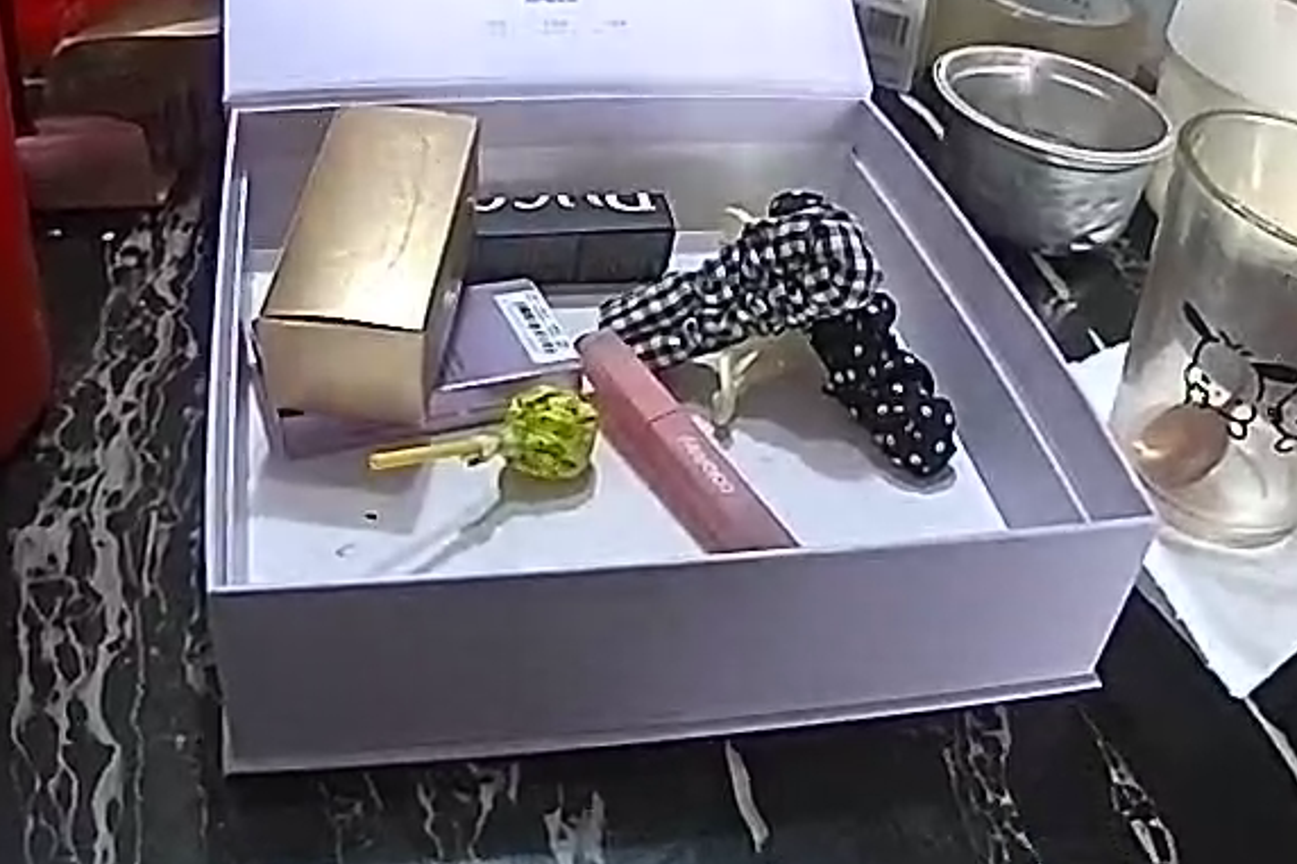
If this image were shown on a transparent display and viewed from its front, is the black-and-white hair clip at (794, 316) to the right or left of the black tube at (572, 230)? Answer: Right
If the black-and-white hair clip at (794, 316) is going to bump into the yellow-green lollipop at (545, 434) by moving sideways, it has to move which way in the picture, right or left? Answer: Left
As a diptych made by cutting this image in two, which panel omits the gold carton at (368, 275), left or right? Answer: Right
